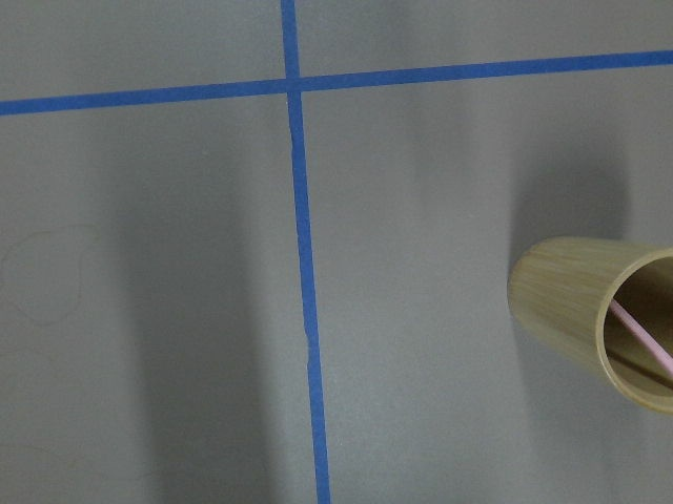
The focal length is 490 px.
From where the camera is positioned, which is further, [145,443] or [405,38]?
[145,443]

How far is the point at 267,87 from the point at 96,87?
12.3cm

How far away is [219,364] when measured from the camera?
0.363 meters

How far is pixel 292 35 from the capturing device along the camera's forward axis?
344 mm

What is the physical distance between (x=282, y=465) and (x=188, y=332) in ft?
0.406

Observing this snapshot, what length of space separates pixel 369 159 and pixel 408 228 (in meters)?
0.058

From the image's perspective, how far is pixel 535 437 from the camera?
36.5cm

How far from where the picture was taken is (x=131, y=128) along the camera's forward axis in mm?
350

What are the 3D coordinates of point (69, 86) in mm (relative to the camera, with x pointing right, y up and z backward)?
(-192, 118, -348)

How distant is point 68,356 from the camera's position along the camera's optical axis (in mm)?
364

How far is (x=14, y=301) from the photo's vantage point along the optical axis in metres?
0.361

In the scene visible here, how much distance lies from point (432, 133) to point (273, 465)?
0.274 meters

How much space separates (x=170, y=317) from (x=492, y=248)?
0.242m

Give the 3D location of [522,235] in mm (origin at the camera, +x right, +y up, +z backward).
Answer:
(134, 11, -353)

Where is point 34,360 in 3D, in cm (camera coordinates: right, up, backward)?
(-22.8, -8.3, -36.5)

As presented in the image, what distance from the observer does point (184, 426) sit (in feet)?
1.205

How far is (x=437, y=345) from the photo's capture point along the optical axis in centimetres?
36.0

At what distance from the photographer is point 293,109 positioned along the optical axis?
0.348 metres

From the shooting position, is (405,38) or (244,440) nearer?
(405,38)

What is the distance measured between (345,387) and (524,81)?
0.844ft
